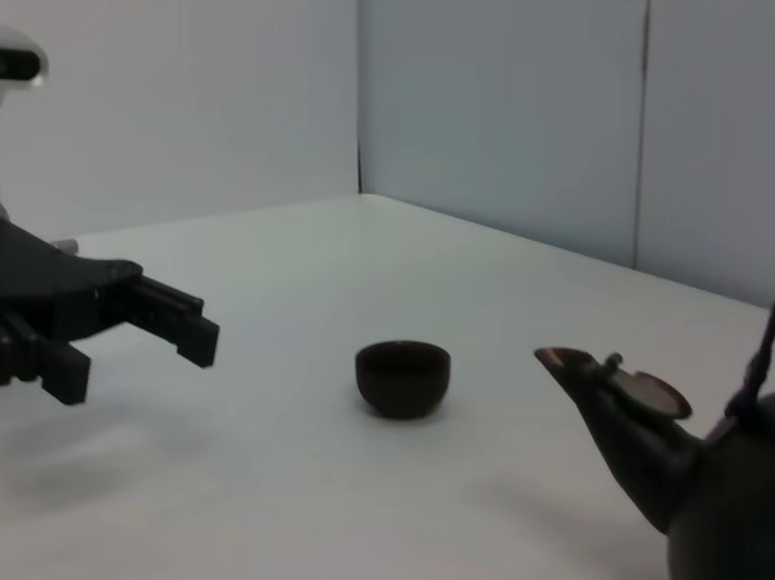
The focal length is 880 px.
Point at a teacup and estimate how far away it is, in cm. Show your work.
Position in the image: (404, 377)
Edges: (357, 380), (449, 380)
Span in the image = 449 - 357 = 92 px
Physical span ≈ 4.8 cm
Distance = focal length * physical span / span in the image = 880 * 4.8 / 92 = 45.9 cm
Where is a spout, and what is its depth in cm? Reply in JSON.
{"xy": [614, 408], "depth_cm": 29.6}
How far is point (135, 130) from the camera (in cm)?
88.7
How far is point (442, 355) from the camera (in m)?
0.467
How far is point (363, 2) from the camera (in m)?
0.974
